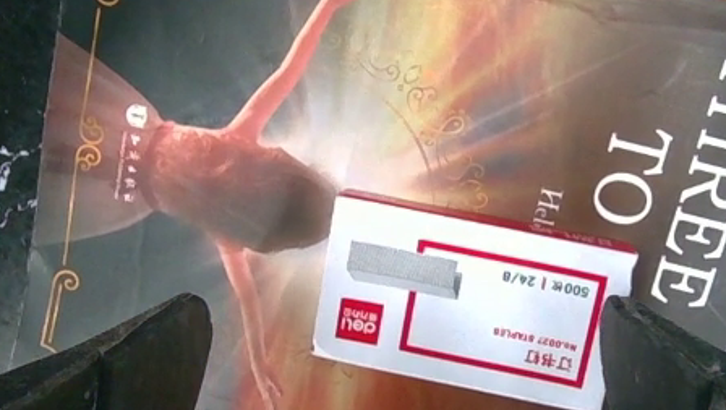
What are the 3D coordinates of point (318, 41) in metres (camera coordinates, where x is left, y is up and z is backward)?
(0.010, 0.038, -0.165)

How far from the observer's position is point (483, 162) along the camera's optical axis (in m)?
0.16

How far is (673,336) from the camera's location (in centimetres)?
11.0

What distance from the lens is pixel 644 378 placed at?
4.45 inches

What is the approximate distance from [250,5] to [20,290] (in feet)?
0.35

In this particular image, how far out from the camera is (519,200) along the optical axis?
16.1cm

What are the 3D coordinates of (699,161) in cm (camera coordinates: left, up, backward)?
(-7.6, 1.0, -15.1)

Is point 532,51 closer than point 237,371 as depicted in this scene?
Yes

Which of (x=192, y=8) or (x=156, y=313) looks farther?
(x=192, y=8)

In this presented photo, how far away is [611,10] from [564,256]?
0.06 m

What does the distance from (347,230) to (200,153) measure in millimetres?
41

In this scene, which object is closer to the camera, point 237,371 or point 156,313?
point 156,313

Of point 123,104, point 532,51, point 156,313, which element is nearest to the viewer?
point 156,313

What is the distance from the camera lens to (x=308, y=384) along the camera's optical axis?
0.583ft

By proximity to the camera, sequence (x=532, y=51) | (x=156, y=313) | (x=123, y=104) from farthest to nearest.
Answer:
(x=123, y=104) > (x=532, y=51) > (x=156, y=313)

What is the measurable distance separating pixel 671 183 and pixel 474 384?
0.07 meters

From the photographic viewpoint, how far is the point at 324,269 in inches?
6.78

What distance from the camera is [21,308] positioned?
0.686ft

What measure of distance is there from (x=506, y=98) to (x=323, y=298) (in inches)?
2.51

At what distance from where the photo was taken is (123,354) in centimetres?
11.4

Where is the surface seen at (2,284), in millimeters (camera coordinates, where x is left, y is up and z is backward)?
(101, -23, -209)

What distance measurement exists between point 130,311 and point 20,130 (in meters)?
0.06

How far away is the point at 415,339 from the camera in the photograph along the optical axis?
165 millimetres
